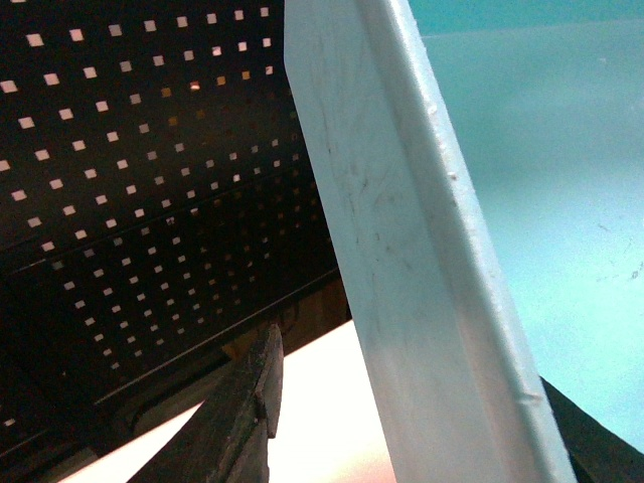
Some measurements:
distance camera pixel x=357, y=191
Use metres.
0.083

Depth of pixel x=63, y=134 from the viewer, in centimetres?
42.8

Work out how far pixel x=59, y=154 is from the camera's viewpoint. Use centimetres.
43.7

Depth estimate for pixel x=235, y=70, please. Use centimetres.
51.7

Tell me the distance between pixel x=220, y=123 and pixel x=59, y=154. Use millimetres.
191

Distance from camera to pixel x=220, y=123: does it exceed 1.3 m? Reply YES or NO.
NO

